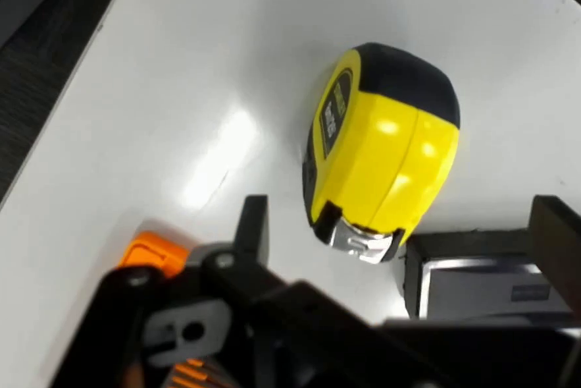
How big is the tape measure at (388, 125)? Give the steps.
Physical span: about 8.2 cm
Edge pixels: (336, 248), (417, 58)
Span in pixels = sqrt((417 - 336)^2 + (248 - 58)^2) = 207 px
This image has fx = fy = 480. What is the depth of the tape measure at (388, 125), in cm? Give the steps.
Distance from the camera = focal length * physical span / span in pixels = 480 * 8.2 / 207 = 19.0 cm
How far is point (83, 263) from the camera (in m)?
0.27
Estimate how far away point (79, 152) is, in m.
0.25
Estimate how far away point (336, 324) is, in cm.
8.7
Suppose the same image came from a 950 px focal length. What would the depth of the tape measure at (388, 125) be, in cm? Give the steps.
Distance from the camera = focal length * physical span / span in pixels = 950 * 8.2 / 207 = 37.6 cm
